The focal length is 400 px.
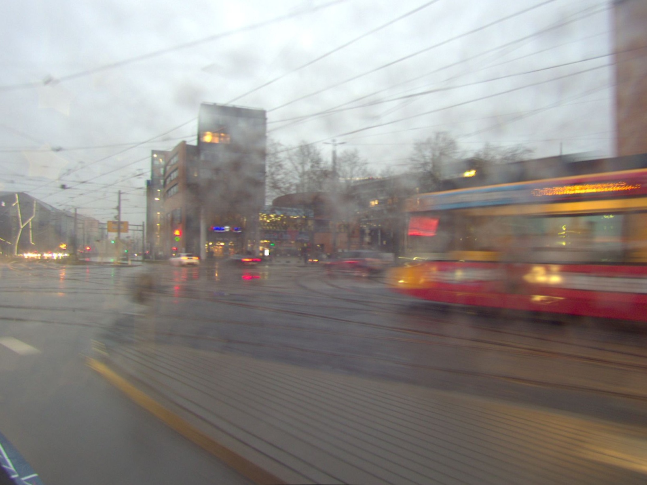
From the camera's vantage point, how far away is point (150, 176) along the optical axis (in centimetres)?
2481

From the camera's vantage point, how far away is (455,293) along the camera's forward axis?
384 inches

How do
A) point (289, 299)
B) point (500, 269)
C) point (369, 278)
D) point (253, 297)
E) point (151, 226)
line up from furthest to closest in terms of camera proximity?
1. point (151, 226)
2. point (369, 278)
3. point (253, 297)
4. point (289, 299)
5. point (500, 269)

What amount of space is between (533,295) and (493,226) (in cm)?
167

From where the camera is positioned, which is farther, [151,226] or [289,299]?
[151,226]

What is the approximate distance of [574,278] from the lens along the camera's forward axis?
26.3ft

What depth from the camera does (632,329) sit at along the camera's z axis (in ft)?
24.4

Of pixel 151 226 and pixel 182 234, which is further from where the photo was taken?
pixel 182 234

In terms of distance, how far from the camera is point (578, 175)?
8082mm

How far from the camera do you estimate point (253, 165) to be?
54893 mm

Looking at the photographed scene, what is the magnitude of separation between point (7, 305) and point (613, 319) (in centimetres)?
1455

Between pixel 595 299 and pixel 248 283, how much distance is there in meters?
14.6

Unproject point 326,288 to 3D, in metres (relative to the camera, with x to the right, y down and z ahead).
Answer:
(0.10, 1.87, 16.90)

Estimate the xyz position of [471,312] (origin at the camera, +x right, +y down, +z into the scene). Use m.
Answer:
(3.45, 1.59, 9.50)

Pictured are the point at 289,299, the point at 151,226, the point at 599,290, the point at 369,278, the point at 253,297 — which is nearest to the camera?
the point at 599,290

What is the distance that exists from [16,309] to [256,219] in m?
45.6

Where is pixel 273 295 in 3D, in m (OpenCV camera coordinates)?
(-1.73, 1.76, 13.79)

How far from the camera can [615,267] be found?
24.9 ft

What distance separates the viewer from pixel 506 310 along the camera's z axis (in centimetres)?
908

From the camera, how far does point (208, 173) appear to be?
55828 mm

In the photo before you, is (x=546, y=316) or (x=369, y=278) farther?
(x=369, y=278)

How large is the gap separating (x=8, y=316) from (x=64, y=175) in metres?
20.2

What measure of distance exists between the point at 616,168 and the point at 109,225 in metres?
82.6
